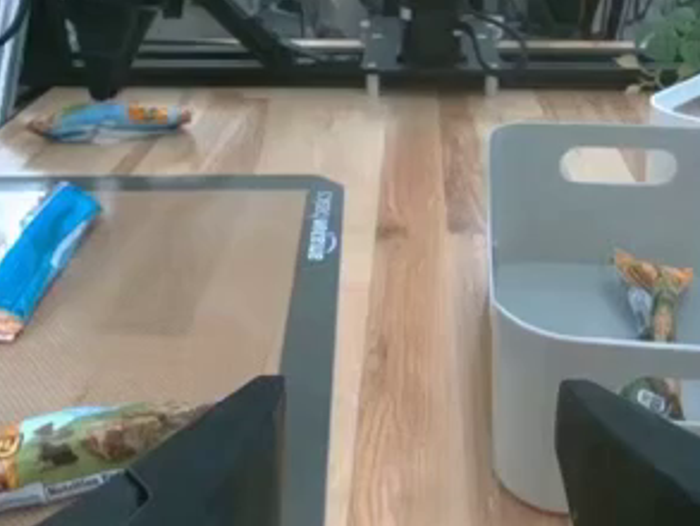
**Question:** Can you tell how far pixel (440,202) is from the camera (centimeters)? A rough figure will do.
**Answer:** 52 cm

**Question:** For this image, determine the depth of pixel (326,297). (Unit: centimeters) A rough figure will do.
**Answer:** 41 cm

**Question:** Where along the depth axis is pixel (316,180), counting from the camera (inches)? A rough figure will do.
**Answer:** 21 in

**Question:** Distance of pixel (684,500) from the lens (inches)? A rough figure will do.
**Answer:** 3 in

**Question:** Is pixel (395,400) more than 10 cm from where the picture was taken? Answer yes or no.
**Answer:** yes

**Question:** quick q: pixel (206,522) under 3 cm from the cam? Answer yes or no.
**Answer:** no

